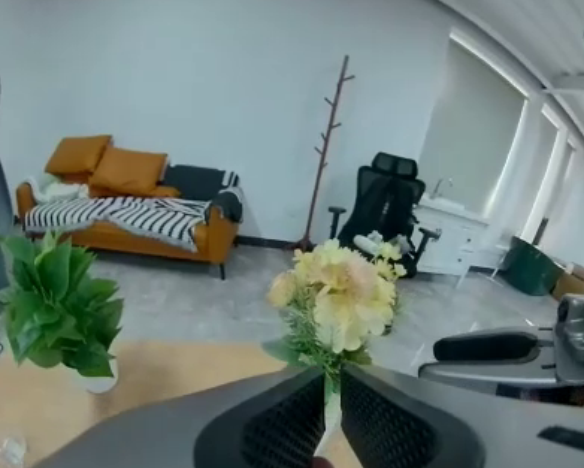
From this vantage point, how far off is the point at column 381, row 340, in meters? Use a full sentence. In this image, the depth of the point at column 381, row 340 is roughly 1.142 m.
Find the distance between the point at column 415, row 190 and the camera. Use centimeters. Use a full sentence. Relative to the camera, the point at column 415, row 190 sits at a depth of 142.4 cm.
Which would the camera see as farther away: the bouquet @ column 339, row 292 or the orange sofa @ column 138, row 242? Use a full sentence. Of the pair the bouquet @ column 339, row 292 and the orange sofa @ column 138, row 242, the one farther out is the orange sofa.
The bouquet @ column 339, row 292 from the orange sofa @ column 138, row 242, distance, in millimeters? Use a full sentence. Between the bouquet @ column 339, row 292 and the orange sofa @ column 138, row 242, the distance is 1487 mm.
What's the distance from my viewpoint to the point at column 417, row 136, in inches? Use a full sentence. The distance between the lens and the point at column 417, row 136 is 69.4 in.
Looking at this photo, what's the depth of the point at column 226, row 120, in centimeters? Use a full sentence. The depth of the point at column 226, row 120 is 167.2 cm.
